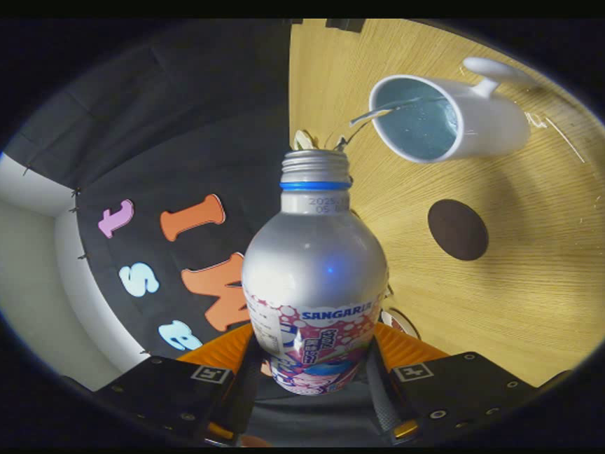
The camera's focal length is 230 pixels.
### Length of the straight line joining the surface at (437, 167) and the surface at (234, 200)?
68.4 cm

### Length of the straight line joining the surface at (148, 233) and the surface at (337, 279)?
87.1 cm

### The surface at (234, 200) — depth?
75.7 cm

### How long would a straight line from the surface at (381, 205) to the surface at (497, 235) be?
21.1 cm

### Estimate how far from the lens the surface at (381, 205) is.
33.3 cm

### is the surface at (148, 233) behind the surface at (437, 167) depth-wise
Yep

